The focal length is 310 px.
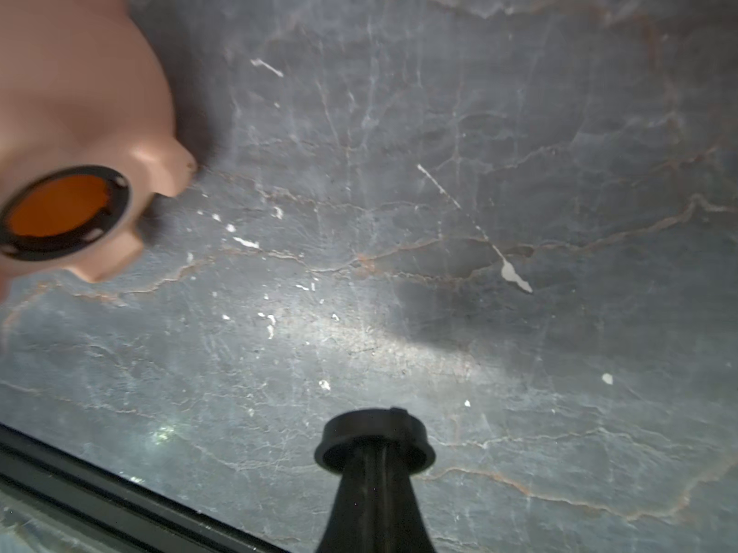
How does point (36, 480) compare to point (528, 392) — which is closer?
point (528, 392)

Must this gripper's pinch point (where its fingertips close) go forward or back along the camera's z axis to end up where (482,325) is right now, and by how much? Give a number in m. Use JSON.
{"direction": "forward", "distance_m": 0.040}

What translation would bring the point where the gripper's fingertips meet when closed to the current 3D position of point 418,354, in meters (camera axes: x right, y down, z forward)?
(0.021, -0.016, 0.050)

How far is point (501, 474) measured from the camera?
0.148 metres

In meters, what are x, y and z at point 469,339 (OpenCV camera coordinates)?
(0.045, 0.026, 0.138)

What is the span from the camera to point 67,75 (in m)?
0.100

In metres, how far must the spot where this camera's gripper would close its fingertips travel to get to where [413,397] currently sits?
0.059

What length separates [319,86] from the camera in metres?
0.132

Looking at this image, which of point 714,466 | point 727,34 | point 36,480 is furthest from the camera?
point 36,480

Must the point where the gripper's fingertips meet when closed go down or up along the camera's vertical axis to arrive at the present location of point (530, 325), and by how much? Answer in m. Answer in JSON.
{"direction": "up", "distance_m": 0.031}

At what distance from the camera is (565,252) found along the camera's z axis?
122 millimetres

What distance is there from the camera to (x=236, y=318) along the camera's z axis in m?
0.166

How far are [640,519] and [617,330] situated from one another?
0.084 metres

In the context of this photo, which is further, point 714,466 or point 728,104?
point 714,466

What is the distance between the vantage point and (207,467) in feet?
0.635

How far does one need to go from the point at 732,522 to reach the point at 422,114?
20.4cm

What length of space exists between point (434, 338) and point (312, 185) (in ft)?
0.281

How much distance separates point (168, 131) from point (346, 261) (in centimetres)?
9.0

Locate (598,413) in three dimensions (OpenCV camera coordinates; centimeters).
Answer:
(9.8, 5.5, 13.1)

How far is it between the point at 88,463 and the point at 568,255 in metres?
0.322

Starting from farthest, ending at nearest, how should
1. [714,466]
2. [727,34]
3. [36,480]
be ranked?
[36,480] → [714,466] → [727,34]

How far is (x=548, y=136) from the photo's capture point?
0.115 meters

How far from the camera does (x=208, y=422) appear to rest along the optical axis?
0.610ft

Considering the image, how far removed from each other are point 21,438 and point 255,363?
0.217 meters

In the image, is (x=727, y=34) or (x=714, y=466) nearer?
(x=727, y=34)

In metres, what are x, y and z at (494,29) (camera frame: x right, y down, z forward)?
(0.046, -0.084, 0.112)

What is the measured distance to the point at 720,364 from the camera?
0.383ft
